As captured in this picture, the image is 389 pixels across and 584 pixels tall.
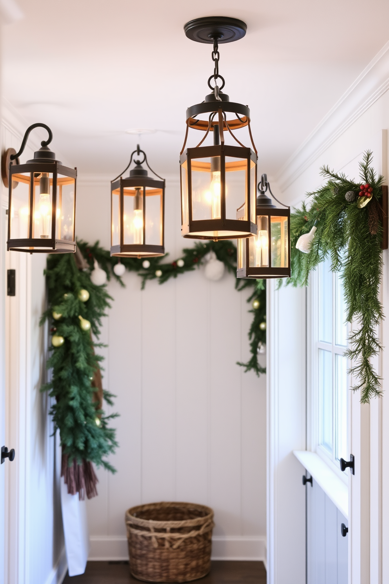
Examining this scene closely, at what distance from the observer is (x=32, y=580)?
2877 millimetres

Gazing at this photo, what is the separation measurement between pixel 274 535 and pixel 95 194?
2.48 m

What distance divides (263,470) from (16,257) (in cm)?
225

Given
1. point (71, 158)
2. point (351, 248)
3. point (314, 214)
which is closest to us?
point (351, 248)

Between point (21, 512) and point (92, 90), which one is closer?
point (92, 90)

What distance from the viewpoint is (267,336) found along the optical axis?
353cm

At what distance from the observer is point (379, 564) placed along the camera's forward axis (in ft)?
6.05

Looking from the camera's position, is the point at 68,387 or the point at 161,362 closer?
the point at 68,387

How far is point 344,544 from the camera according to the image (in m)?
2.58

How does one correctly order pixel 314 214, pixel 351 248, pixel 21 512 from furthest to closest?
pixel 21 512, pixel 314 214, pixel 351 248

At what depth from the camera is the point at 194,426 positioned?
388cm

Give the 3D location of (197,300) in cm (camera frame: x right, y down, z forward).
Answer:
(2, 6, 389)

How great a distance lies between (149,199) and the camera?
2049 millimetres

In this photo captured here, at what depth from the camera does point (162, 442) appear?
3877 mm

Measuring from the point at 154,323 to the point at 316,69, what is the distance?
2.27 metres

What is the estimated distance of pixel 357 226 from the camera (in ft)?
5.63

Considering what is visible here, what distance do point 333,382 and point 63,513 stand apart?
70.7 inches

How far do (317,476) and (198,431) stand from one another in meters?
1.21

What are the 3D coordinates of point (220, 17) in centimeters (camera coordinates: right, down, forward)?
(7, -78, 159)

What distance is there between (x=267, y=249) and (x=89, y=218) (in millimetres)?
2305

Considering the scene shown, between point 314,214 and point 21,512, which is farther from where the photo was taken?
point 21,512

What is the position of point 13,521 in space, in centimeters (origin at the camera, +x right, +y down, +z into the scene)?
(-88, 111, 272)

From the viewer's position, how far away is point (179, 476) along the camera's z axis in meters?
3.88
